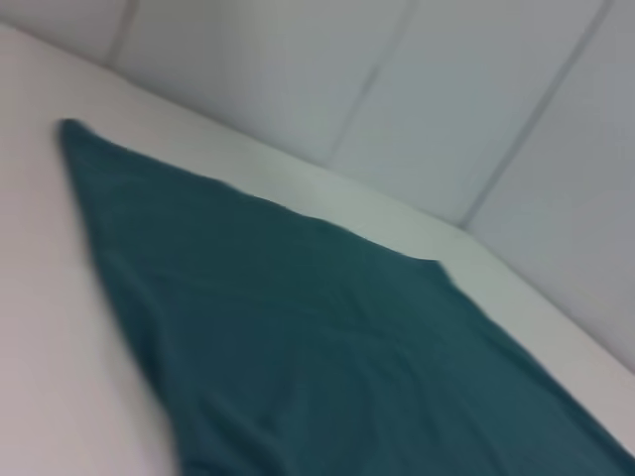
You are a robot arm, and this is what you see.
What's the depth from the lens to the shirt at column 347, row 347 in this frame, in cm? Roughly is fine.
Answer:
48 cm.
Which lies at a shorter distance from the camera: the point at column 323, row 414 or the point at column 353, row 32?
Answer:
The point at column 323, row 414.
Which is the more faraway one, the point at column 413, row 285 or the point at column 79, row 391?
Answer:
The point at column 413, row 285.
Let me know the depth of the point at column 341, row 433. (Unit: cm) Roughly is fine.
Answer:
36 cm.
